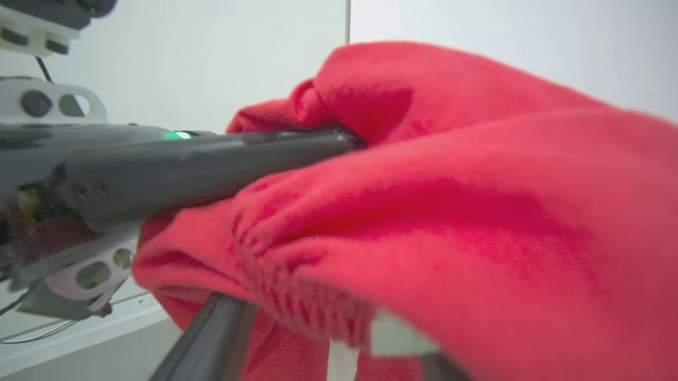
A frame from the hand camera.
Q1. What distance separates the spot at pixel (234, 174) from the camera? Use m.
A1. 0.069

Q2. Report the depth value at the spot at pixel (215, 154). Use m.
A2. 0.067

Q3. Which of the spot at pixel (192, 228) and the spot at pixel (257, 38) is the camera farther from?
A3. spot at pixel (257, 38)

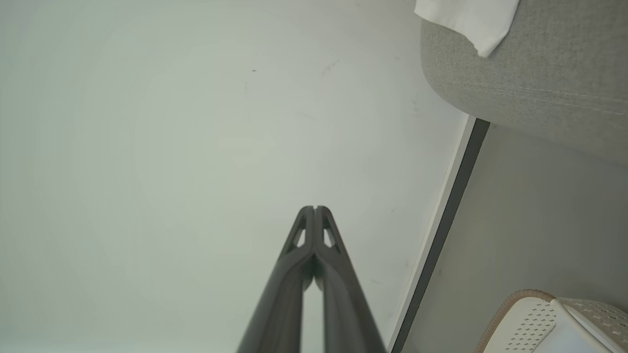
Q4. What distance separates the spot at pixel (195, 259) from the camera? Use m.
A4. 0.751

Q5. Report the depth value at the spot at pixel (257, 157). Use m.
A5. 0.647

Q6. Which of the spot at pixel (594, 138) and the spot at pixel (95, 29) is the camera farther from?
A6. spot at pixel (95, 29)

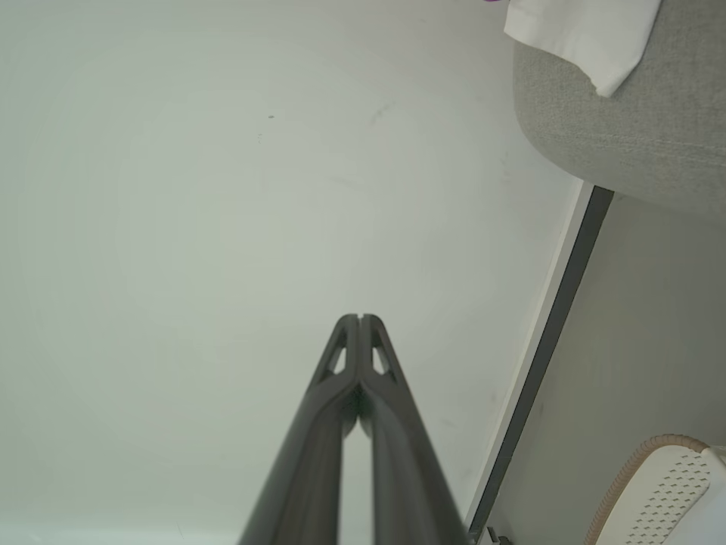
Q7. What distance separates the spot at pixel (294, 138) from the camera? Use m.
A7. 0.587

Q8. Report the depth value at the spot at pixel (35, 304). Use m.
A8. 0.657

Q9. Which of the spot at pixel (114, 355) and the spot at pixel (538, 115) is the camera farther from?
A9. spot at pixel (114, 355)

